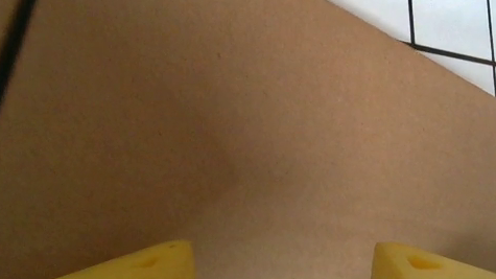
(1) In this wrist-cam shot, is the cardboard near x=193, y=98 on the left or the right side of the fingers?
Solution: left
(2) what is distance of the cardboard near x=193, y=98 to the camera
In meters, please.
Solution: 0.146
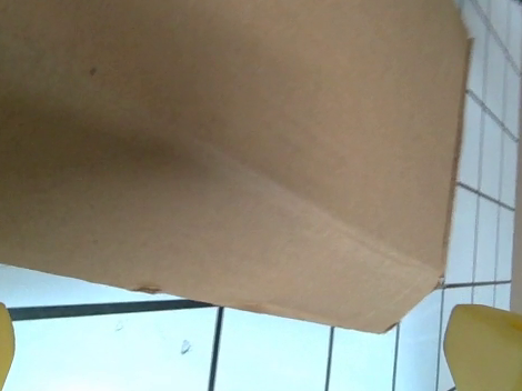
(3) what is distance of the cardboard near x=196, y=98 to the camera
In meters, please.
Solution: 0.114
